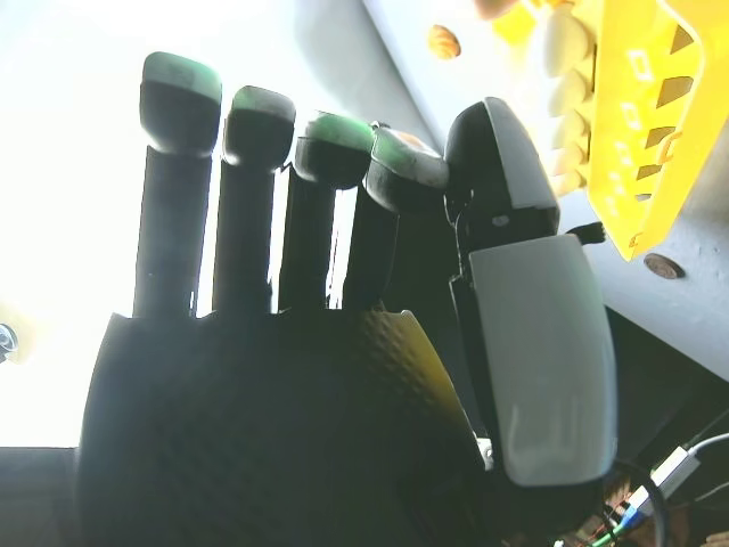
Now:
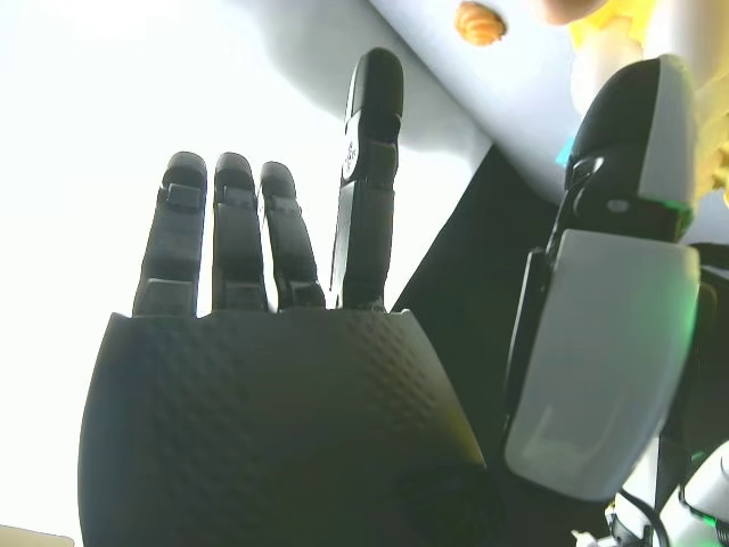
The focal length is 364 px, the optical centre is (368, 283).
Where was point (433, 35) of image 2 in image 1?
[411, 51]
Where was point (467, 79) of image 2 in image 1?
[430, 92]
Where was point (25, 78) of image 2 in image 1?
out of view
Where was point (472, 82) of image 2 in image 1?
[433, 95]
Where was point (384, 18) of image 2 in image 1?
[378, 33]
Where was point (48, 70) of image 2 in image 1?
out of view
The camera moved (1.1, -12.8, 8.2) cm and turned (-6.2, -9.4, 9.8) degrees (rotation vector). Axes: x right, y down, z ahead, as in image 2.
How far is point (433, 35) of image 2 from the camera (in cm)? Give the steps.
In image 1: (411, 51)
Lens distortion: too large to triangulate
Estimated depth ≈ 32.7 cm
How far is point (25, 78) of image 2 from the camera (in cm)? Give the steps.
In image 1: out of view, so can't triangulate
Estimated depth ≈ 25.9 cm
